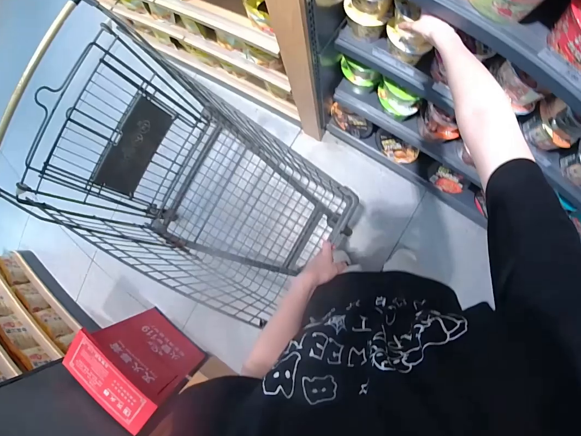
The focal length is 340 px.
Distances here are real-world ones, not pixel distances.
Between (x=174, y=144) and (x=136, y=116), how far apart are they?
0.17 m

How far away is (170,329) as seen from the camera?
135.8 centimetres

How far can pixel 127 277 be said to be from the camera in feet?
4.58

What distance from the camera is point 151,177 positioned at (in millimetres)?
898

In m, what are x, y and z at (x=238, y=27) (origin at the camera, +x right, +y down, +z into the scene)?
(-0.138, -0.469, 0.732)

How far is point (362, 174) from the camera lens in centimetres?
136.7

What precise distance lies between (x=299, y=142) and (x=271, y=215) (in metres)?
0.54

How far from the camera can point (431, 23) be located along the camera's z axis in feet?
1.44

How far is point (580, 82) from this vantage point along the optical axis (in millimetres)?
346

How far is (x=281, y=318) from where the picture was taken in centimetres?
50.7

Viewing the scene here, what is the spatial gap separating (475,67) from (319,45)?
42.9cm

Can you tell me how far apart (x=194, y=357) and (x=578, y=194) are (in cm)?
146.0

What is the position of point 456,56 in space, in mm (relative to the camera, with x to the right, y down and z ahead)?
(212, -205, 357)

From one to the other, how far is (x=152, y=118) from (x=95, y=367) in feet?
2.56

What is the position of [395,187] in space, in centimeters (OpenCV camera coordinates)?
(43.3, -12.4, 133.2)

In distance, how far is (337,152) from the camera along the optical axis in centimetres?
138.2

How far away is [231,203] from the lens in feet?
3.21
